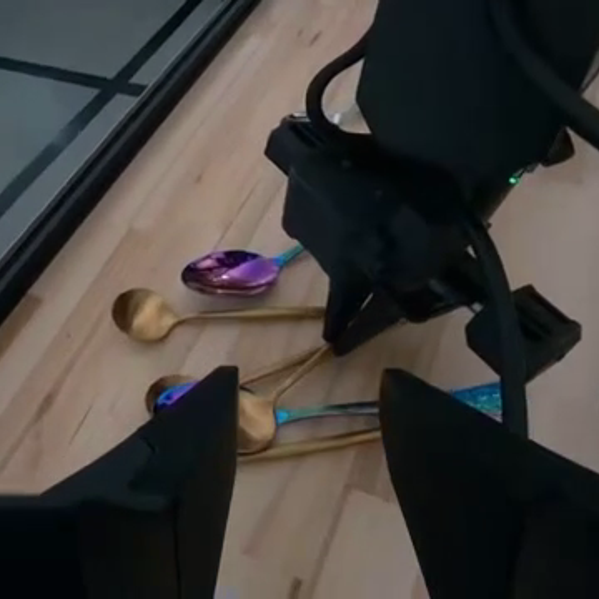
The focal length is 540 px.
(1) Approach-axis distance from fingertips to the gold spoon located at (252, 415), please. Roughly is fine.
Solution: 7in.
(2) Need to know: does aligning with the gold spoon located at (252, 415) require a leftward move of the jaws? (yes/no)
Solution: Yes.
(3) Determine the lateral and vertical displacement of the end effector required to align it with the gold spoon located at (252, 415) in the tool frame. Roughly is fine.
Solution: Left: 1in and down: 4in.
